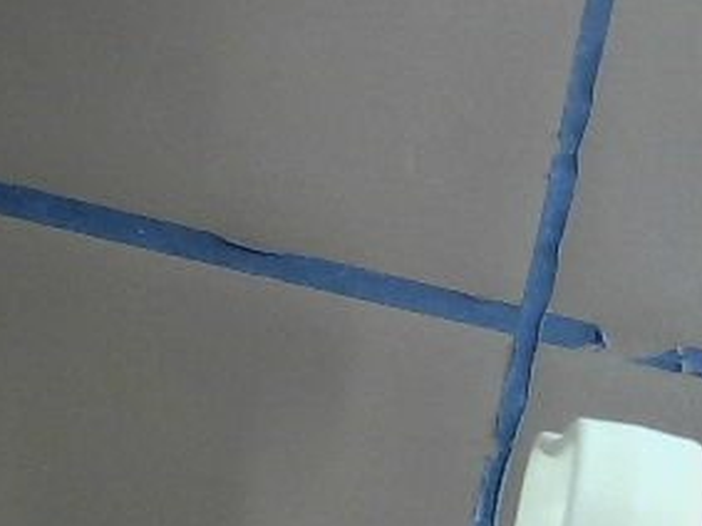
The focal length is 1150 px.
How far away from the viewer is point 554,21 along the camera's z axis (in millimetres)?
399

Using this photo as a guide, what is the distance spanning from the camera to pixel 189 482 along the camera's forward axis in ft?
1.19

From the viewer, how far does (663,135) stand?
410mm

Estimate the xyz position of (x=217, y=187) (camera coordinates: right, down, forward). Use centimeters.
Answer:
(-4.3, -2.4, 36.7)

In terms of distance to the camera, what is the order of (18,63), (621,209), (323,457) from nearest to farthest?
(18,63) → (323,457) → (621,209)

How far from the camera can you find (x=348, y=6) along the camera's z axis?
380 mm

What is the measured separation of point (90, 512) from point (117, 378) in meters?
0.04

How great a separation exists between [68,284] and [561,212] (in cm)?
16.7

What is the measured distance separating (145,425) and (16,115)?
104mm

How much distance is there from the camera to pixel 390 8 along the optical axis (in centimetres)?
38.3

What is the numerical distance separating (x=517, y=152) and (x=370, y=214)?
0.06 metres

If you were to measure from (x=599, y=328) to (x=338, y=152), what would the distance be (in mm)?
109

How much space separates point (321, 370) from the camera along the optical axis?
1.234 feet

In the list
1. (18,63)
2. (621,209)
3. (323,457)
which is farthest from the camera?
(621,209)

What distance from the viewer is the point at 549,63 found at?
15.68 inches

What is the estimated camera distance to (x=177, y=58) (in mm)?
364

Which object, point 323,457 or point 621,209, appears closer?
point 323,457

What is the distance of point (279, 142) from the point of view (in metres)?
0.37

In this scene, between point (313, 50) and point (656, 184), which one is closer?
point (313, 50)

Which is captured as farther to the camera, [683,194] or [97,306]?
[683,194]

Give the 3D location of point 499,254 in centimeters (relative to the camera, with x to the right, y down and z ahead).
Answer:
(5.0, -0.3, 39.3)

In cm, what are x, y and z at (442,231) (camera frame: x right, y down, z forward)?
(3.0, -1.0, 38.8)

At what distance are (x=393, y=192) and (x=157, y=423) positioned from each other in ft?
0.35
